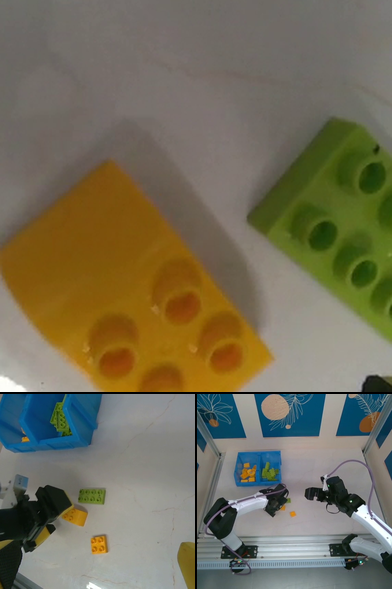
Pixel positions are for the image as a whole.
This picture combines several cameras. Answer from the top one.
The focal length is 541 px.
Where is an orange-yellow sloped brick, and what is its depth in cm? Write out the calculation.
Pixel: (136, 306)
Opposite edges: (69, 360), (194, 257)
Size in the image = sqrt((194 - 69)**2 + (360 - 257)**2) = 162 px
Physical size ~ 3.2 cm
Depth = focal length * physical size / size in the image = 541 * 3.2 / 162 = 10.7 cm
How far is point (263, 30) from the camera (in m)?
0.112
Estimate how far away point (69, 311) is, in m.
0.099
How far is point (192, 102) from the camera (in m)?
0.113
